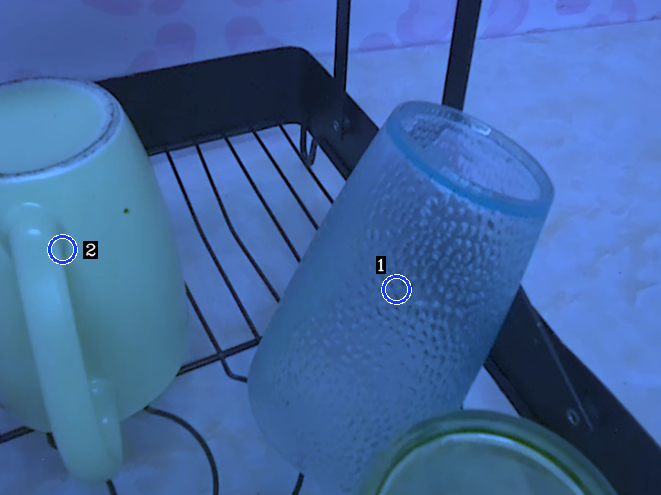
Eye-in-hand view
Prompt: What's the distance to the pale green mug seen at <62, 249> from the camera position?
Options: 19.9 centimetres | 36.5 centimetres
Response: 19.9 centimetres

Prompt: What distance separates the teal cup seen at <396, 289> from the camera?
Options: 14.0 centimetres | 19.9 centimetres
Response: 19.9 centimetres

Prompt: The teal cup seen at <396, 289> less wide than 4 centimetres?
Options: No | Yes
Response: No

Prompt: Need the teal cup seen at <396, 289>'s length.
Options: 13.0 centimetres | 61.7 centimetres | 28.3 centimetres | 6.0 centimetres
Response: 13.0 centimetres

